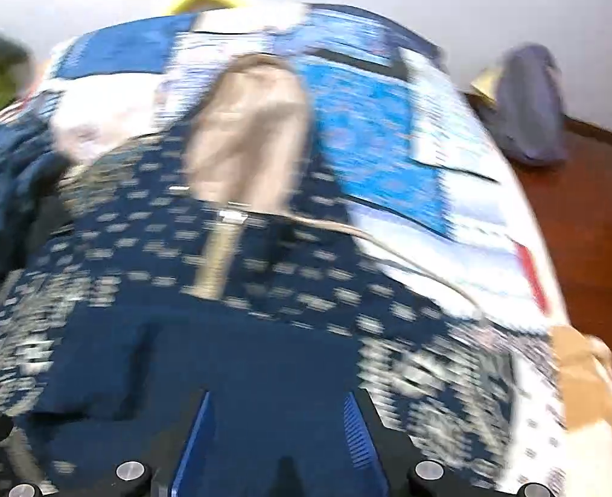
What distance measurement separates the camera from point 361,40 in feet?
1.716

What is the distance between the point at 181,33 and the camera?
0.569m

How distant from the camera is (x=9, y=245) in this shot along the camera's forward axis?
309mm

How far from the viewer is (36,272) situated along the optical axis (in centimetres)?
30.0

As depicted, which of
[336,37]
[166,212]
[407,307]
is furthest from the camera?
[336,37]

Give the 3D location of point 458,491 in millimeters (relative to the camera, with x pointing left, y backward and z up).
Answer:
(-34, -61, -49)

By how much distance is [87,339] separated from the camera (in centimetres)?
23.7

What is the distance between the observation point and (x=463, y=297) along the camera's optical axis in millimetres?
286

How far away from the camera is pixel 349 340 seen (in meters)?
0.253

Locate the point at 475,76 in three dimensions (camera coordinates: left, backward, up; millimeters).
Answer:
(-681, -1278, 712)

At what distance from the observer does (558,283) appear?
0.880 metres

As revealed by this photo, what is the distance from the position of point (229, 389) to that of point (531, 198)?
1200mm

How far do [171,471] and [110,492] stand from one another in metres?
0.015

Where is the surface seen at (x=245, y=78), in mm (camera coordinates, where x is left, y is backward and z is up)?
(69, -424, 214)

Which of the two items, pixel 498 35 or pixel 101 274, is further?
pixel 498 35

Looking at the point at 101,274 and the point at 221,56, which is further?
the point at 221,56

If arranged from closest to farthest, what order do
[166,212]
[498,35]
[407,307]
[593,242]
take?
[407,307], [166,212], [593,242], [498,35]

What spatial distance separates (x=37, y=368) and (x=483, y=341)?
348mm

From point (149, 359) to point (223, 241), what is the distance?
101 millimetres

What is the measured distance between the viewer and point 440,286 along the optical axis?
289 millimetres

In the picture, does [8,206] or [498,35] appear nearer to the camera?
[8,206]

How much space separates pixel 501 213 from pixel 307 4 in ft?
1.691

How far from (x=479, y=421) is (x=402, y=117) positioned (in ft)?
1.229
